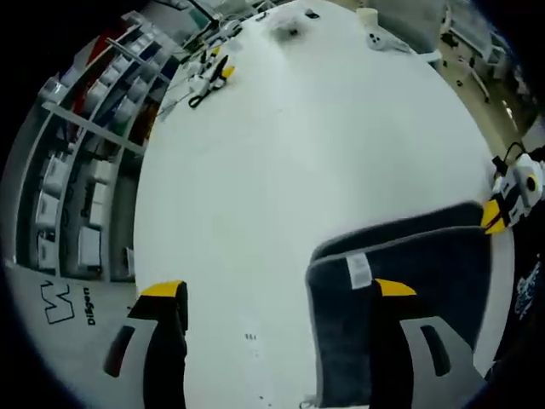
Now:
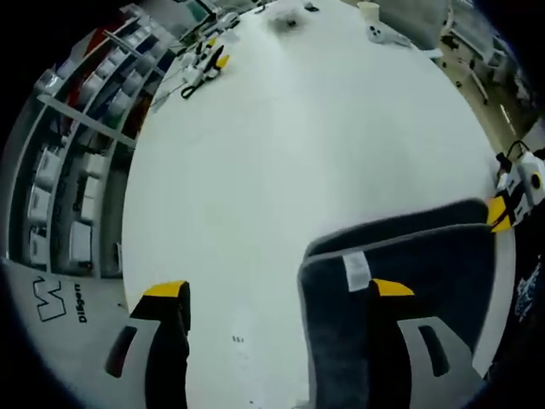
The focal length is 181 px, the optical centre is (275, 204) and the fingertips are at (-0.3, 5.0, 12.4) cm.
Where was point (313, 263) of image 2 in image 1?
[319, 264]
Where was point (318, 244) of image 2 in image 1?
[325, 247]
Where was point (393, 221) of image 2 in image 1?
[394, 224]
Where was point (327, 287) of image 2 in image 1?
[332, 286]
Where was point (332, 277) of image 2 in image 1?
[337, 277]
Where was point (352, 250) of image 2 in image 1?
[355, 251]
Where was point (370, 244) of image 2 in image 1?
[371, 246]
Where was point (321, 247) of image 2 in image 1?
[327, 250]
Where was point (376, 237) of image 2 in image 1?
[377, 240]
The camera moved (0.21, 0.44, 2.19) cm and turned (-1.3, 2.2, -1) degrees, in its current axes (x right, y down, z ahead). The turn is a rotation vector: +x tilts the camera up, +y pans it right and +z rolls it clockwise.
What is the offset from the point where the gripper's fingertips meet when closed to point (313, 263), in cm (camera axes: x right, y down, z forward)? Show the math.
Same point in image 1: (319, 264)
Lens distortion: small
Corrected for the turn = (319, 264) rotated by (1.3, -2.2, 1) degrees = (310, 260)
Shift in x = 310 - 313 = -3 px, too small to triangulate
Depth ≈ 22.8 cm
Right of the camera ≈ 5.0 cm
Down from the camera ≈ 7.8 cm
From the fingertips = (right, down, depth) - fingertips = (5.0, 7.8, 22.8) - (-0.3, 5.0, 12.4) = (5.3, 2.8, 10.4) cm
Between the fingers? no
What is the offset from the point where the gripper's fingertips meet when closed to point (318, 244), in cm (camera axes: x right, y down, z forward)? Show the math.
Same point in image 1: (325, 247)
Lens distortion: small
Corrected for the turn = (325, 247) rotated by (1.3, -2.2, 1) degrees = (317, 243)
Shift in x = 317 - 318 = -1 px, too small to triangulate
Depth ≈ 23.0 cm
Right of the camera ≈ 5.7 cm
Down from the camera ≈ 5.3 cm
From the fingertips = (right, down, depth) - fingertips = (5.7, 5.3, 23.0) - (-0.3, 5.0, 12.4) = (6.0, 0.3, 10.6) cm
Between the fingers? no
